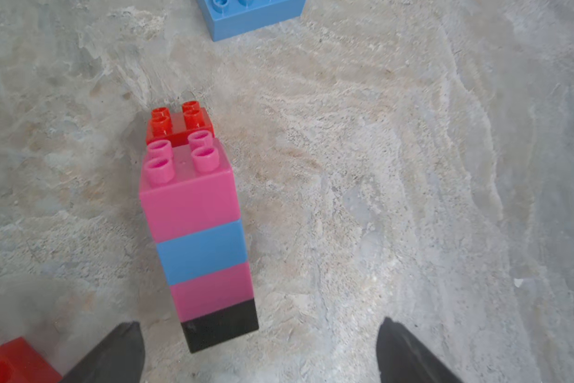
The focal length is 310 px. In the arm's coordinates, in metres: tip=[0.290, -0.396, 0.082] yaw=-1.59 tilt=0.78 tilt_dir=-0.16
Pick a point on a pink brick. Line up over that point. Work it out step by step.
Pink brick: at (214, 291)
Spot straight below the gripper: (251, 314)
Gap right in the image ≈ -0.015 m
Gap up in the image ≈ 0.010 m
Image right, in the arm's axes = (cos(yaw), sin(yaw)) = (cos(-1.59), sin(-1.59)) = (-0.019, -1.000)
Image up, in the arm's axes = (-sin(yaw), cos(yaw)) = (1.000, -0.019)
Move = gap right · image right + gap up · image up = -0.015 · (-0.019, -1.000) + 0.010 · (1.000, -0.019) = (0.010, 0.015) m
Goal = tip + move = (0.290, -0.396) + (0.010, 0.015) = (0.300, -0.381) m
Distance to move = √(0.010² + 0.015²) = 0.018 m
Already lined up (within 0.02 m)? 0.018 < 0.02, so yes
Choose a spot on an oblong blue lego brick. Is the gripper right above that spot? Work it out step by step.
Oblong blue lego brick: at (201, 253)
Spot straight below the gripper: (251, 314)
Gap right in the image ≈ -0.020 m
Gap up in the image ≈ 0.023 m
Image right, in the arm's axes = (cos(yaw), sin(yaw)) = (cos(-1.59), sin(-1.59)) = (-0.019, -1.000)
Image up, in the arm's axes = (-sin(yaw), cos(yaw)) = (1.000, -0.019)
Move = gap right · image right + gap up · image up = -0.020 · (-0.019, -1.000) + 0.023 · (1.000, -0.019) = (0.023, 0.020) m
Goal = tip + move = (0.290, -0.396) + (0.023, 0.020) = (0.313, -0.376) m
Distance to move = √(0.023² + 0.020²) = 0.030 m
Lined up (within 0.02 m)? 0.030 ≥ 0.02, so no
